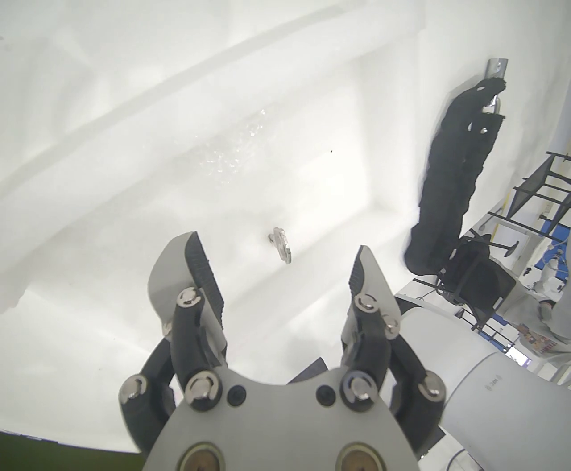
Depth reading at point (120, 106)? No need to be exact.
approximately 10 cm
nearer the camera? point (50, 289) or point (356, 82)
point (50, 289)
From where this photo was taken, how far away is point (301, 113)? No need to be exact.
approximately 15 cm
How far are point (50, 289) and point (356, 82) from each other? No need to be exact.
approximately 25 cm
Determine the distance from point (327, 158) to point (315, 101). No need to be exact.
approximately 4 cm
